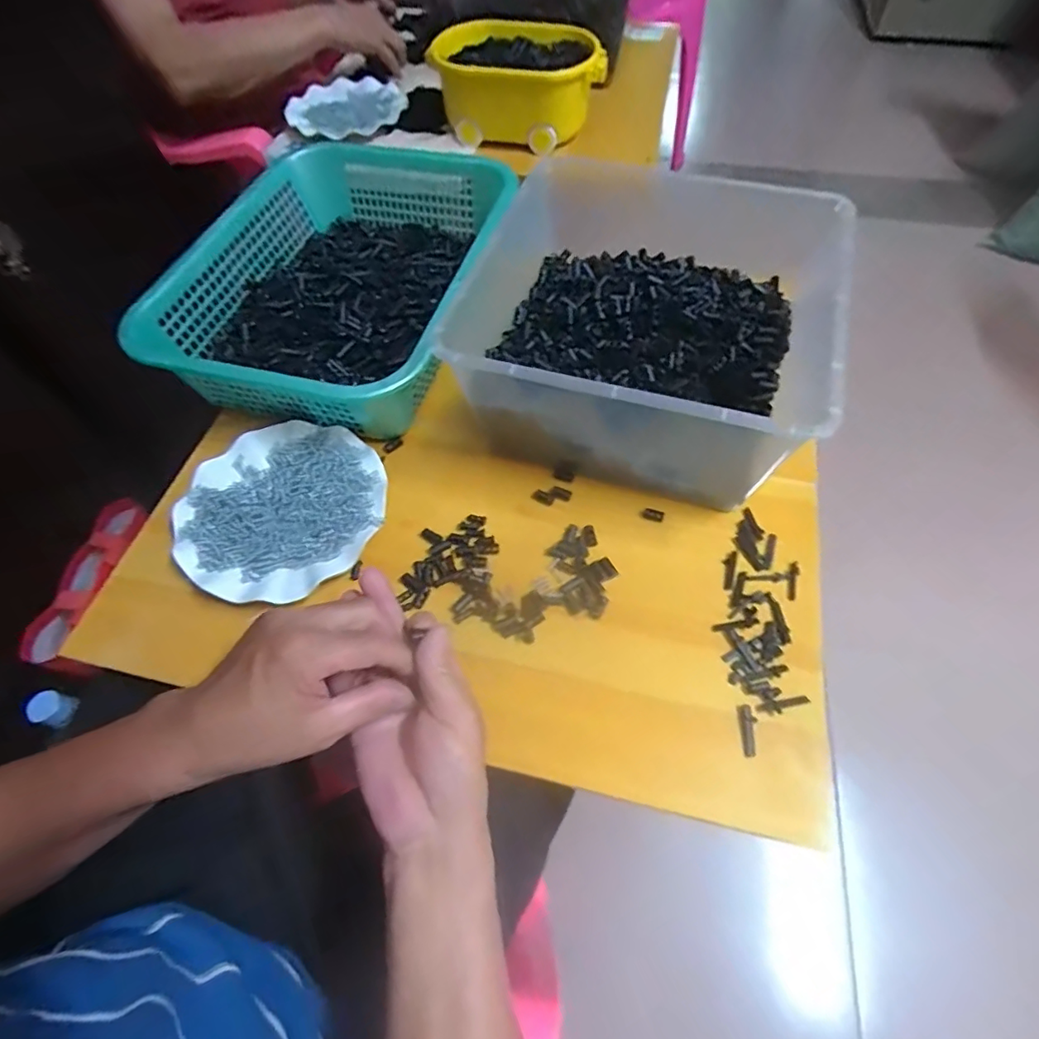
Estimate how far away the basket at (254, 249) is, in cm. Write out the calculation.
Endpoints: (367, 146), (249, 413)
Physical span ≈ 31.5 cm
Span in pixels = √((367 - 249)² + (413 - 146)²) = 292 px
Focal length ≈ 560 px
Depth = focal length · physical span / span in pixels = 560 · 31.5 / 292 = 60.4 cm
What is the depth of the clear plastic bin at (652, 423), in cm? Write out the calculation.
Endpoints: (436, 342), (847, 342)
Physical span ≈ 37.8 cm
Span in pixels = 847 - 436 = 411 px
Depth = focal length · physical span / span in pixels = 560 · 37.8 / 411 = 51.5 cm
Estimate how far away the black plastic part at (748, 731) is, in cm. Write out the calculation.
Endpoints: (745, 704), (752, 757)
Physical span ≈ 3.9 cm
Span in pixels = √((752 - 745)² + (757 - 704)²) = 53 px
Depth = focal length · physical span / span in pixels = 560 · 3.9 / 53 = 41.2 cm
